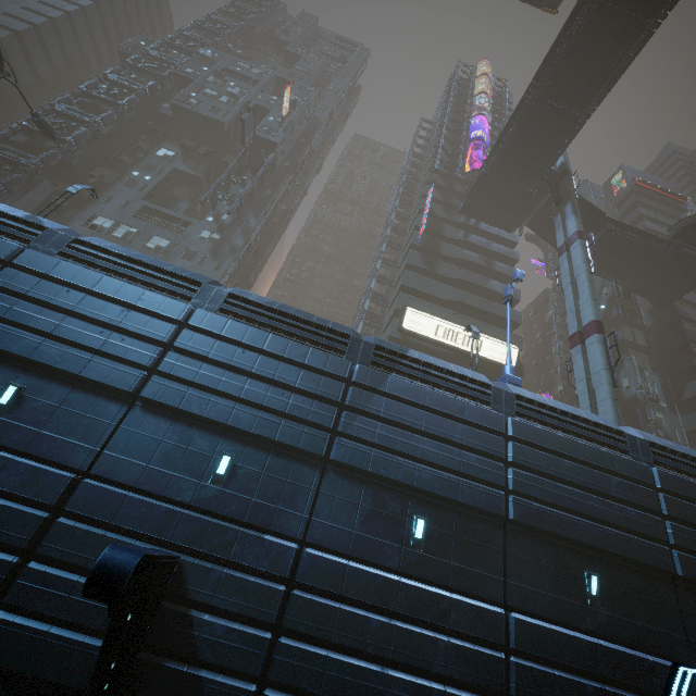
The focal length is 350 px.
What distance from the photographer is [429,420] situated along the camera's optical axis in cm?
1203

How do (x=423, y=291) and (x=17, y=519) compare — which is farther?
(x=423, y=291)

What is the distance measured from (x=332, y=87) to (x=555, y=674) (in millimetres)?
66664

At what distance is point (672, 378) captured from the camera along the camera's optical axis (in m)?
34.7

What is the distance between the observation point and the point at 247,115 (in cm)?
3412

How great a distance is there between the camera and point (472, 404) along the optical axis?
12844 mm

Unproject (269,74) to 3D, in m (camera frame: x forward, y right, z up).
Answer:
(45.16, -10.23, 35.49)

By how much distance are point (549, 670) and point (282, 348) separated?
11741mm

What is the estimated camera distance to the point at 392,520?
10.3 meters

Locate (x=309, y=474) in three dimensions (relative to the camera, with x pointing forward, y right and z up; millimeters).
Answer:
(10422, -1156, -3794)

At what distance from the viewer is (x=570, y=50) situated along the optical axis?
25797 millimetres

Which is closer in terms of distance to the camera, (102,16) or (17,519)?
(17,519)

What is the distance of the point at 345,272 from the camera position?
6881 centimetres

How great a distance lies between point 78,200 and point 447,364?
35.9m

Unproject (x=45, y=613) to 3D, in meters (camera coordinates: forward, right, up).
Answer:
(7.51, -6.53, -5.74)

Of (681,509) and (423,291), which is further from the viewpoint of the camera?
(423,291)

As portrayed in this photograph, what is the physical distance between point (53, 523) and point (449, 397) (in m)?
11.9

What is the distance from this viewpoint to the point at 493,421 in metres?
12.6

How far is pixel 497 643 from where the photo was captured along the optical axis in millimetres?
9148

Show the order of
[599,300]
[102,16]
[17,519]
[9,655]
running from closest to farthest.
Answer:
[9,655] < [17,519] < [599,300] < [102,16]

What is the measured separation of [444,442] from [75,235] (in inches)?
639

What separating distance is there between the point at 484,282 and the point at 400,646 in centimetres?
3175

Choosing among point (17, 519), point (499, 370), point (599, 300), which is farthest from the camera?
point (599, 300)
